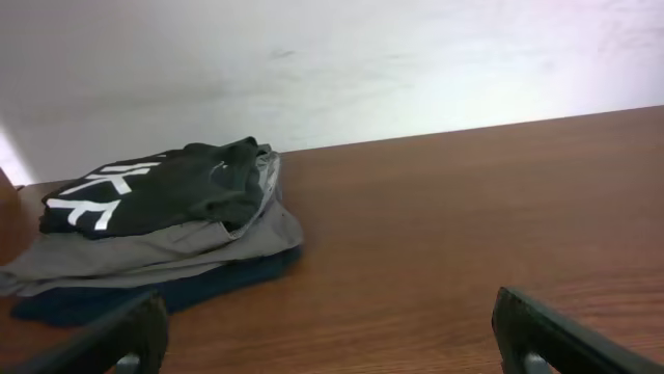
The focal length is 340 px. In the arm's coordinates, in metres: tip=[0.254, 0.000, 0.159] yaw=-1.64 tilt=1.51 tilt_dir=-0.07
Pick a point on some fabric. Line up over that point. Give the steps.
Fabric: pixel (63, 255)
Spot straight below the gripper: below the picture
Offset right in the picture ≈ -0.260 m
Offset up in the picture ≈ 0.171 m
Picture right, in the arm's axes = (cos(yaw), sin(yaw)) = (cos(-1.64), sin(-1.64)) = (-0.069, -0.998)
Picture up, in the arm's axes = (-sin(yaw), cos(yaw)) = (0.998, -0.069)
Move = offset right * picture right + offset up * picture up = -0.260 * (-0.069, -0.998) + 0.171 * (0.998, -0.069) = (0.189, 0.248) m
Goal = tip + move = (0.254, 0.000) + (0.189, 0.248) = (0.443, 0.248) m
Length of the move = sqrt(0.189^2 + 0.248^2) = 0.312 m
Lined up before the move (within 0.02 m)? 0.312 >= 0.02, so no
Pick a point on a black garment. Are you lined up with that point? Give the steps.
Black garment: pixel (190, 183)
Spot straight below the gripper: below the picture
Offset right in the picture ≈ -0.172 m
Offset up in the picture ≈ 0.271 m
Picture right, in the arm's axes = (cos(yaw), sin(yaw)) = (cos(-1.64), sin(-1.64)) = (-0.069, -0.998)
Picture up, in the arm's axes = (-sin(yaw), cos(yaw)) = (0.998, -0.069)
Move = offset right * picture right + offset up * picture up = -0.172 * (-0.069, -0.998) + 0.271 * (0.998, -0.069) = (0.282, 0.153) m
Goal = tip + move = (0.254, 0.000) + (0.282, 0.153) = (0.536, 0.153) m
Length of the move = sqrt(0.282^2 + 0.153^2) = 0.321 m
Lined up (within 0.02 m)? 0.321 >= 0.02, so no
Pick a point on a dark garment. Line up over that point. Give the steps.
Dark garment: pixel (65, 306)
Spot straight below the gripper: below the picture
Offset right in the picture ≈ -0.262 m
Offset up in the picture ≈ 0.147 m
Picture right, in the arm's axes = (cos(yaw), sin(yaw)) = (cos(-1.64), sin(-1.64)) = (-0.069, -0.998)
Picture up, in the arm's axes = (-sin(yaw), cos(yaw)) = (0.998, -0.069)
Move = offset right * picture right + offset up * picture up = -0.262 * (-0.069, -0.998) + 0.147 * (0.998, -0.069) = (0.165, 0.251) m
Goal = tip + move = (0.254, 0.000) + (0.165, 0.251) = (0.419, 0.251) m
Length of the move = sqrt(0.165^2 + 0.251^2) = 0.300 m
Lined up before the move (within 0.02 m)? 0.300 >= 0.02, so no
